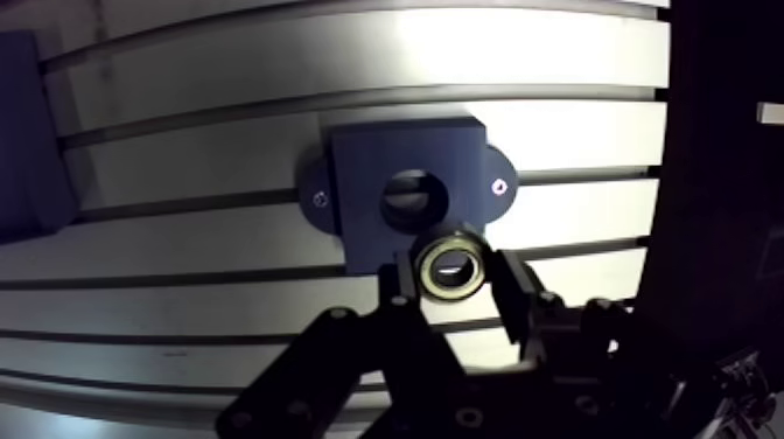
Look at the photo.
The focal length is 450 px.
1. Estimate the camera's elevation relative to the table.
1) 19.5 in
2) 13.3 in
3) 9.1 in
3
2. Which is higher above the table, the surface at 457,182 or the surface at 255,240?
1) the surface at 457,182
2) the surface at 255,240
1
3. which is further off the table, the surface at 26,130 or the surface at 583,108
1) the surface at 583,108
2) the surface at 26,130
2
